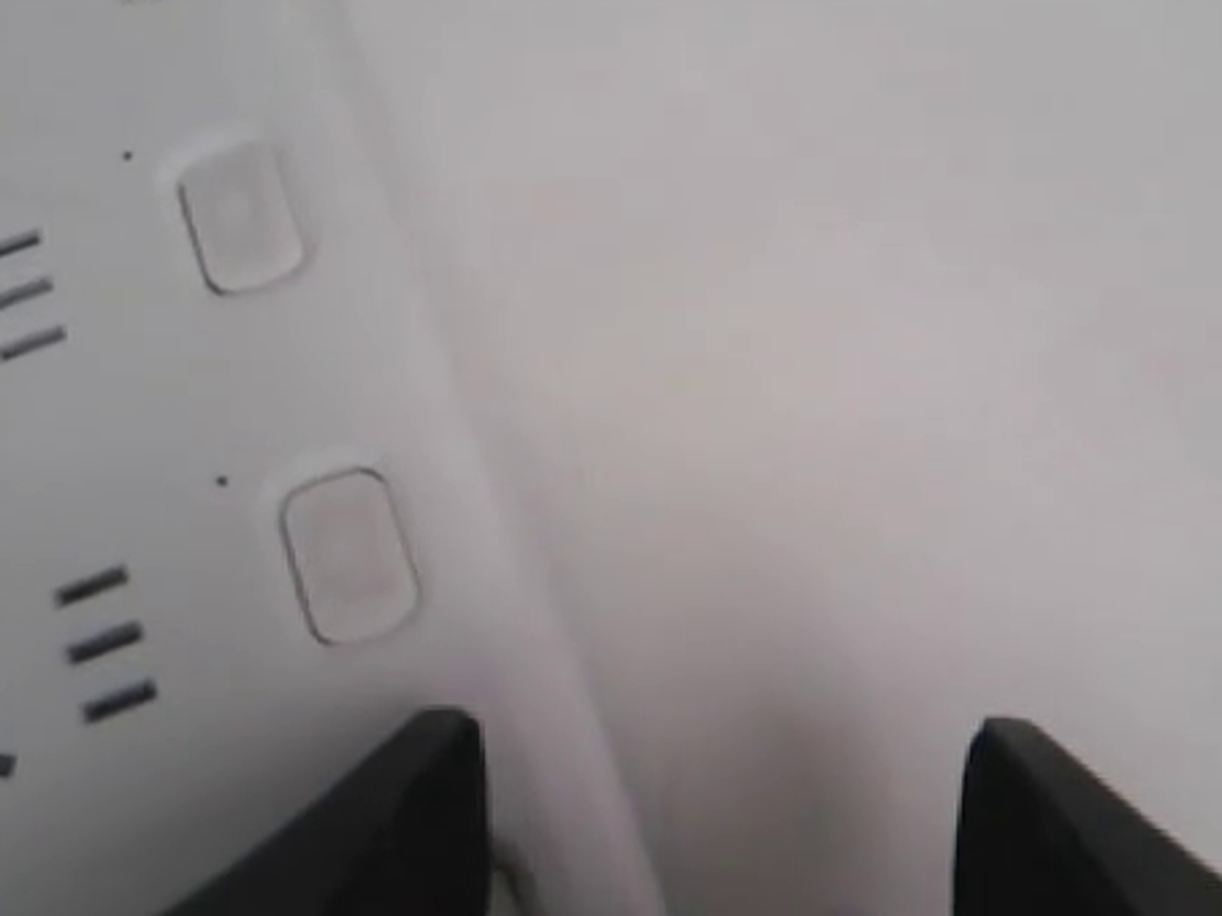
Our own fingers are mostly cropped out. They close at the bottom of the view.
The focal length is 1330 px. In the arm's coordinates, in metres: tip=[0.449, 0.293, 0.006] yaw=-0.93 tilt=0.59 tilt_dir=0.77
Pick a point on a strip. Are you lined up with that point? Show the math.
Strip: at (6, 459)
Where the gripper would land: (732, 876)
Gap right in the picture ≈ -0.069 m
Gap up in the picture ≈ 0.039 m
Picture right, in the arm's axes = (cos(yaw), sin(yaw)) = (cos(-0.93), sin(-0.93)) = (0.598, -0.802)
Picture up, in the arm's axes = (-sin(yaw), cos(yaw)) = (0.802, 0.598)
Move = gap right · picture right + gap up · picture up = -0.069 · (0.598, -0.802) + 0.039 · (0.802, 0.598) = (-0.010, 0.079) m
Target = tip + move = (0.449, 0.293) + (-0.010, 0.079) = (0.439, 0.372) m
Length of the move = √((-0.010)² + 0.079²) = 0.080 m
Lined up (within 0.02 m)? 0.080 ≥ 0.02, so no
